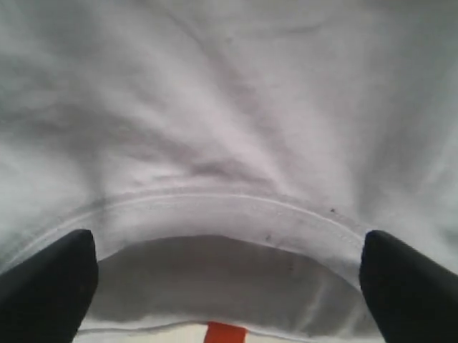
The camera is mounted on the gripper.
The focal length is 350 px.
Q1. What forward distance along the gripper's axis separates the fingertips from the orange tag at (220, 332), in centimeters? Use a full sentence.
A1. The orange tag at (220, 332) lies ahead of the gripper tips, along the gripper axis, by 2.1 cm.

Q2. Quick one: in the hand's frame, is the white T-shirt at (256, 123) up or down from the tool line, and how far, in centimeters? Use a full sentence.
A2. The TCP, moving up or down in gripper coordinates to center on the white T-shirt at (256, 123), needs to go 3.6 cm up.

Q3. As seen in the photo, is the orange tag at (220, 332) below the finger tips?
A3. Yes.

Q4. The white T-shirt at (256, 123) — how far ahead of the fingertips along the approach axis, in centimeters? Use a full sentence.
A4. For the fingertips to be even with the white T-shirt at (256, 123), the arm must advance 3.5 cm.

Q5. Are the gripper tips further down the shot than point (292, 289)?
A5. No.

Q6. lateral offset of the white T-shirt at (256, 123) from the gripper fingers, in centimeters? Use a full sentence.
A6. Laterally, the white T-shirt at (256, 123) lies away from the gripper tips by 1.2 cm to the right.

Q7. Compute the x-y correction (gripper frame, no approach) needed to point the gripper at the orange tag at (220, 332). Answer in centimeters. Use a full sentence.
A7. Aligning the claw with the orange tag at (220, 332) in the end effector's frame takes 0.3 cm to the left and 5.8 cm down.

